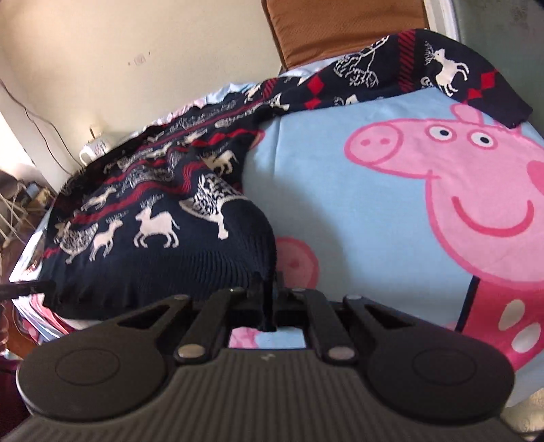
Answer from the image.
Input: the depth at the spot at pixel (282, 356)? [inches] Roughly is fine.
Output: 2
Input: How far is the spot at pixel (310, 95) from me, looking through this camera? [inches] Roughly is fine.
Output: 13
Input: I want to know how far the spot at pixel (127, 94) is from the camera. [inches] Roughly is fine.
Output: 25
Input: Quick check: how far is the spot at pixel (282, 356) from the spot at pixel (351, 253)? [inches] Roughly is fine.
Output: 5
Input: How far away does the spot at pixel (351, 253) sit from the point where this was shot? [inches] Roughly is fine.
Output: 7
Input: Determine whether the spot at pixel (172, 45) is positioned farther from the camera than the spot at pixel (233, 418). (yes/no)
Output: yes
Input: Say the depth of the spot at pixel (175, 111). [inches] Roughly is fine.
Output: 27
